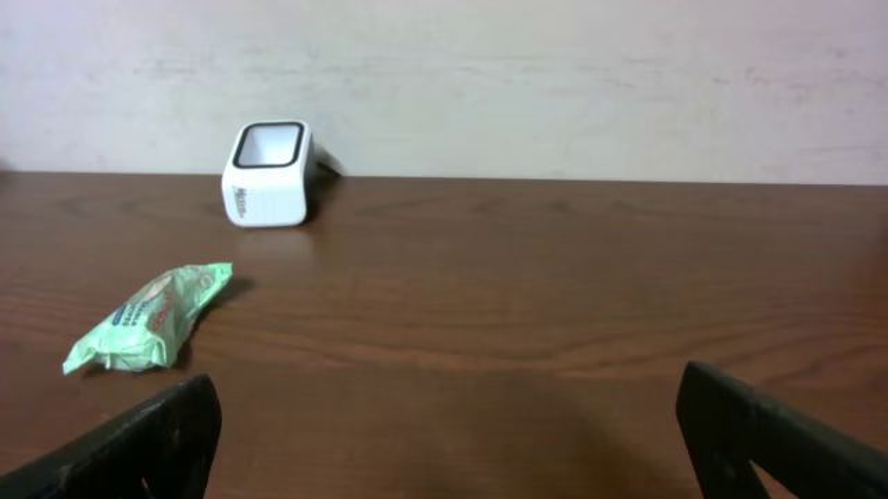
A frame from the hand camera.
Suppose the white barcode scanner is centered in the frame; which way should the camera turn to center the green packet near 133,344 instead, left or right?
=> Left
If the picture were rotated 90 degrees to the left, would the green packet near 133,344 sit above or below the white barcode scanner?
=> Below
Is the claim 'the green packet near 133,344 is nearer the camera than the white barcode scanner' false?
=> No
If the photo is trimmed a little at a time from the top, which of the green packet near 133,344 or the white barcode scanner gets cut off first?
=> The white barcode scanner
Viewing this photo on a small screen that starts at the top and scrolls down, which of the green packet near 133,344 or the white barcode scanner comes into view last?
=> The green packet
